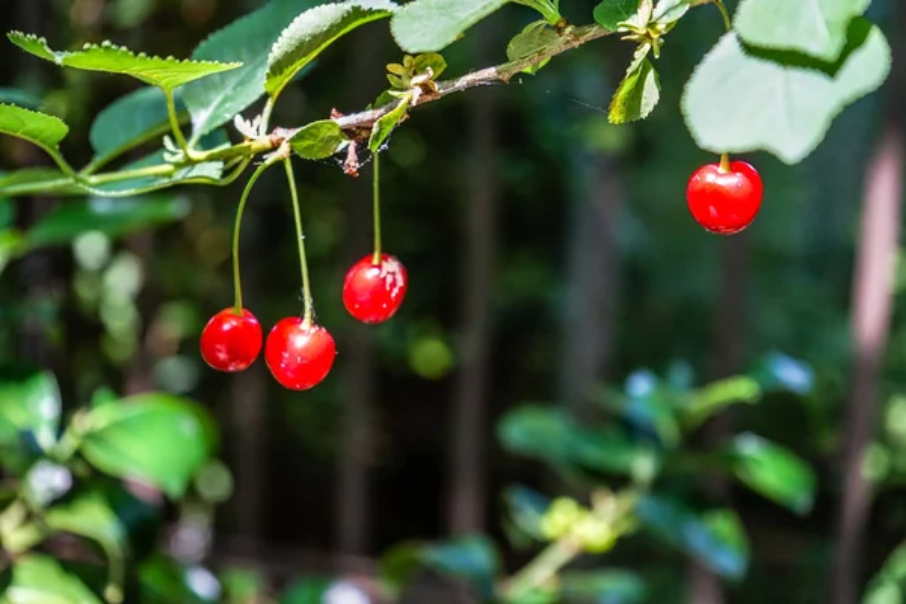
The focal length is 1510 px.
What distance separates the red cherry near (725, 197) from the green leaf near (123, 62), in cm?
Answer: about 16.0 centimeters
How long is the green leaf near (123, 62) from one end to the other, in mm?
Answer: about 58 millimeters
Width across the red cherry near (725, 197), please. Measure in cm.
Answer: about 2.0 centimeters
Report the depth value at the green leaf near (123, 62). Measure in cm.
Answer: about 38.1 centimeters
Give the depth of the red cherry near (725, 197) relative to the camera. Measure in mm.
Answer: about 401 millimeters
